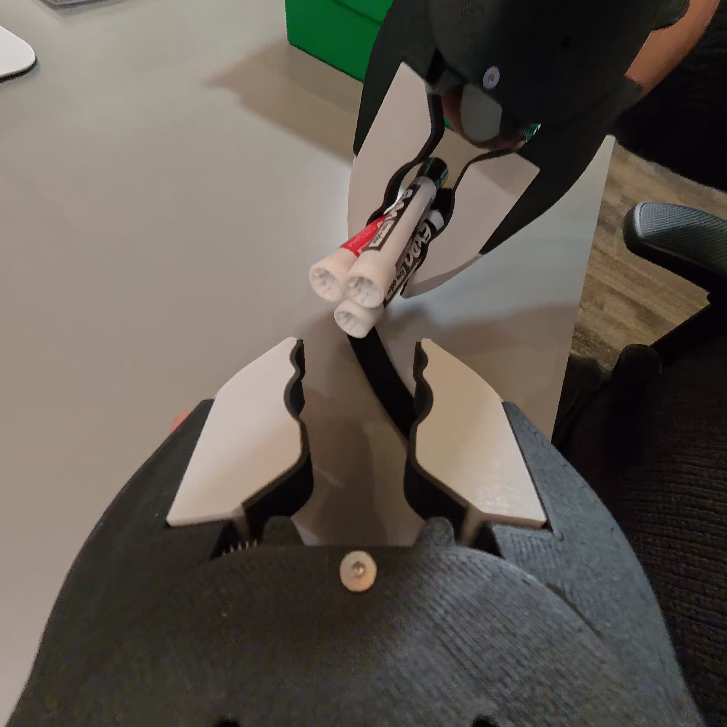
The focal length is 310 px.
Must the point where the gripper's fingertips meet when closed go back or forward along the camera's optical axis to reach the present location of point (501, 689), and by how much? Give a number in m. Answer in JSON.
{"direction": "back", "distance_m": 0.106}

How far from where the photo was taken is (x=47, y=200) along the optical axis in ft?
0.63

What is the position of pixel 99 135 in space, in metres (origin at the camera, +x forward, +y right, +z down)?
(0.223, -0.193, -0.167)

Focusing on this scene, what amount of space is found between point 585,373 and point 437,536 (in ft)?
1.15

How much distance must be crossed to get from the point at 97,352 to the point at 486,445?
195 mm

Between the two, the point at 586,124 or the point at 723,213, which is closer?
the point at 586,124

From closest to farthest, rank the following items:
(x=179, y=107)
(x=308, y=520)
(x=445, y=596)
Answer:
(x=445, y=596), (x=308, y=520), (x=179, y=107)

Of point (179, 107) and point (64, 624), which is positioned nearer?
point (64, 624)

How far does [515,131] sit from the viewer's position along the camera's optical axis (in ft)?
0.40

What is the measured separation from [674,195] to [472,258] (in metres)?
2.98

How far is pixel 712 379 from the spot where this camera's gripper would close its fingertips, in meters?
0.25

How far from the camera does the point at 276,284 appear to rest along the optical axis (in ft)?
0.68

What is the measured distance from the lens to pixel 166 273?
191 millimetres

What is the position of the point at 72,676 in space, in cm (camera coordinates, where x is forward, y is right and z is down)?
(4.3, -4.1, 4.4)

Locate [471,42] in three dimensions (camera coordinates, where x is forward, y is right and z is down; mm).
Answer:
(109, 39, -115)

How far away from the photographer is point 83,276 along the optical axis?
0.18 meters

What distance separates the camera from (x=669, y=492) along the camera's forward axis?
17.7 centimetres

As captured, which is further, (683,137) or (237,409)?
(683,137)

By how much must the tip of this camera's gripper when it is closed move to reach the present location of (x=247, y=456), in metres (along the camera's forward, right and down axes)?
(-0.070, -0.027, 0.032)

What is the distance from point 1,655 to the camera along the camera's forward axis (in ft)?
0.37

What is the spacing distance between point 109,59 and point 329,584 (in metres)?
0.42

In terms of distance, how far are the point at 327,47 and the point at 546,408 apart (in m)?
0.42

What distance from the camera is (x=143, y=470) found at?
7.1cm

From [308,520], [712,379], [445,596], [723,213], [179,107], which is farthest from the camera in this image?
[723,213]

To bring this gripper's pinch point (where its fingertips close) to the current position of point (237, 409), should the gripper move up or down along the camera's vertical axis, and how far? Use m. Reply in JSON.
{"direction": "down", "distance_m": 0.022}

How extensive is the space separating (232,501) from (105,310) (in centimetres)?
17.1

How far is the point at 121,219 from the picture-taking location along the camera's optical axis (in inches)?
7.84
